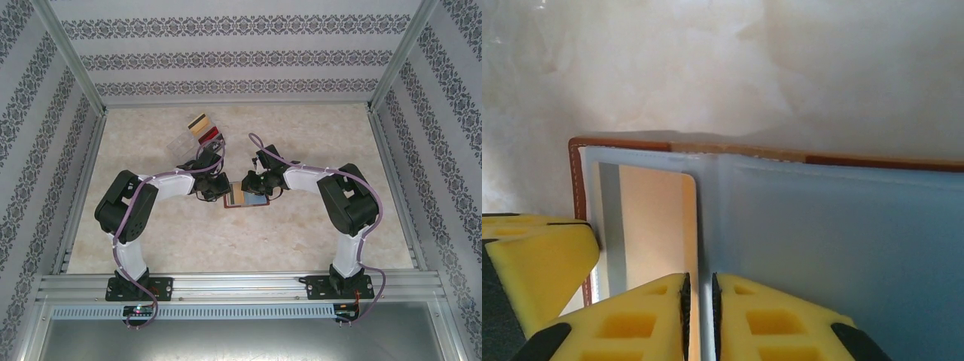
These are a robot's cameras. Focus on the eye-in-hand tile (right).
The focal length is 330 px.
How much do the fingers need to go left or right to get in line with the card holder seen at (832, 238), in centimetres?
3.0 cm right
